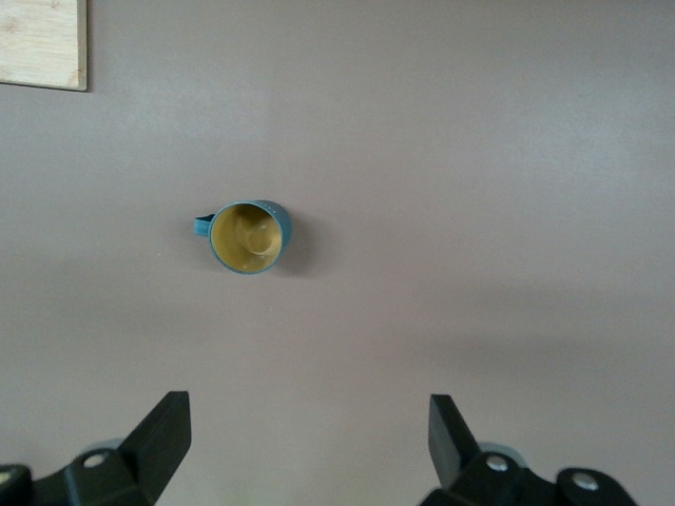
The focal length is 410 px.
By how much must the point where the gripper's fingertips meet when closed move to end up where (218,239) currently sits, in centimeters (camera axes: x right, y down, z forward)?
(-12.9, -7.7, 30.5)

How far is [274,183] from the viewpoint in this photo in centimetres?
53.2

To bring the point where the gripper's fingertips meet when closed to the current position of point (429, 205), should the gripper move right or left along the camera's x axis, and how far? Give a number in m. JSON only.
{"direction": "right", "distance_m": 0.127}

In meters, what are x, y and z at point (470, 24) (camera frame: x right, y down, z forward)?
(0.157, -0.277, 0.488)

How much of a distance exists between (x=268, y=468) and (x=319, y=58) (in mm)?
581

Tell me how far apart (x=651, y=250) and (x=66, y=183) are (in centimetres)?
77.9

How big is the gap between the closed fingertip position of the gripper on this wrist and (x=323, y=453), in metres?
0.50

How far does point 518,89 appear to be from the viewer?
0.50m

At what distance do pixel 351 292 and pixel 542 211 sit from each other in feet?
0.89

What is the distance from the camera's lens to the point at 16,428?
61.2cm

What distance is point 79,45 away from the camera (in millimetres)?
499

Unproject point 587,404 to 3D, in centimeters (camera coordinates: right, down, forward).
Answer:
(35.1, 21.2, 57.3)

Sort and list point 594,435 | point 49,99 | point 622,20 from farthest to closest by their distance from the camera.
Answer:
point 594,435 > point 49,99 > point 622,20

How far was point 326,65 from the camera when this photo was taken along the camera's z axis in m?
0.50

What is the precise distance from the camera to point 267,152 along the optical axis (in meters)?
0.53

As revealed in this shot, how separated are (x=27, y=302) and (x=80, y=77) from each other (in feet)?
1.05

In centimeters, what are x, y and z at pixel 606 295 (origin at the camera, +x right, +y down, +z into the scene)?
(35.8, 5.5, 54.3)

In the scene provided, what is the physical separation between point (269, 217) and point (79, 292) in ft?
0.96

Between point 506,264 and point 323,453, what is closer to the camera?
point 506,264

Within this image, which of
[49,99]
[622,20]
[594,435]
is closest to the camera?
[622,20]

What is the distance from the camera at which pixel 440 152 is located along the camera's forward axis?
517 millimetres

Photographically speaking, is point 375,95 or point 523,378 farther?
point 523,378

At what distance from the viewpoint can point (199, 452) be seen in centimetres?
61.0

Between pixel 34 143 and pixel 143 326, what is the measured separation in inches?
11.06

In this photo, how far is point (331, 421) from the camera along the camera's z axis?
59.2 centimetres

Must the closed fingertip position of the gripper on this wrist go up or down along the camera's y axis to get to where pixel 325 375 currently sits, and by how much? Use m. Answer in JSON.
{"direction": "down", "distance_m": 0.113}

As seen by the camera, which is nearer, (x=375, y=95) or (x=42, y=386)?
(x=375, y=95)
